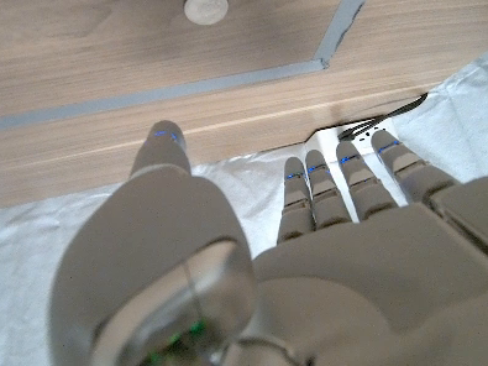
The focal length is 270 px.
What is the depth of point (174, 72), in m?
0.201
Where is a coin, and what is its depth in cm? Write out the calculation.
Location: (208, 5)
Edges: (184, 7), (227, 7)
Span in the image = 227 - 184 = 43 px
Real span ~ 2.3 cm
Depth = focal length * real span / span in the image = 270 * 2.3 / 43 = 14.4 cm
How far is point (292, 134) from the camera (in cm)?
44.0
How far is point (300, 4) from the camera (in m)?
0.166
